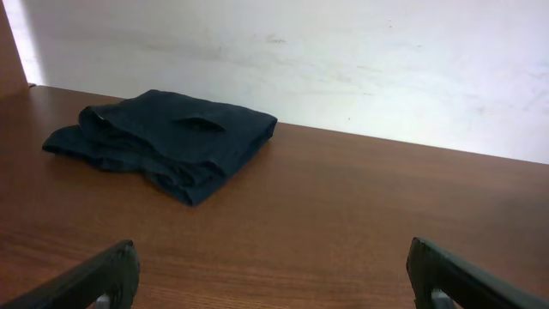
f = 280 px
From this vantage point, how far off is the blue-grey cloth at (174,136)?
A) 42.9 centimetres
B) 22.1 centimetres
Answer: A)
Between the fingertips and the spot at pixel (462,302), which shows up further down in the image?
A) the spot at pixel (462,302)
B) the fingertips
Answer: A)
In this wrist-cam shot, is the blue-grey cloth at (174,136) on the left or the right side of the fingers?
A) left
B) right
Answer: A)
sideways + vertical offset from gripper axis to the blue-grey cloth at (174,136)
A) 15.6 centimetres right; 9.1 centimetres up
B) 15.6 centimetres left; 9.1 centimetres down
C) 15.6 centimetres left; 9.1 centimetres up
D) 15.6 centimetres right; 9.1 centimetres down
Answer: B)
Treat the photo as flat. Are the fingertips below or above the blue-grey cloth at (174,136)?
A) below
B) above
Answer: A)
